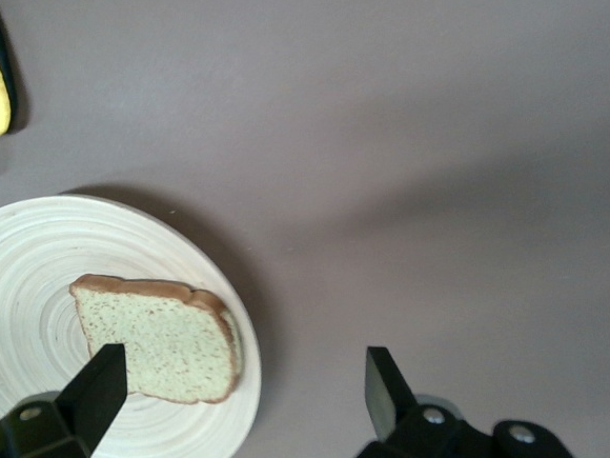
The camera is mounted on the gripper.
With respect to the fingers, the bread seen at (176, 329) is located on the left.
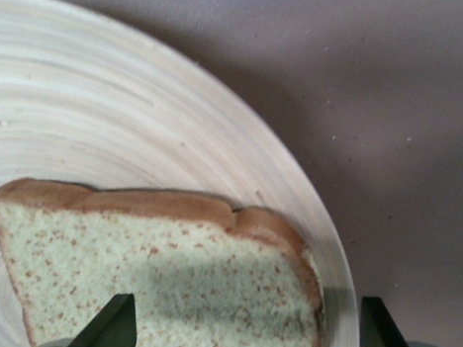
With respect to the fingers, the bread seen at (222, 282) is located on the left.
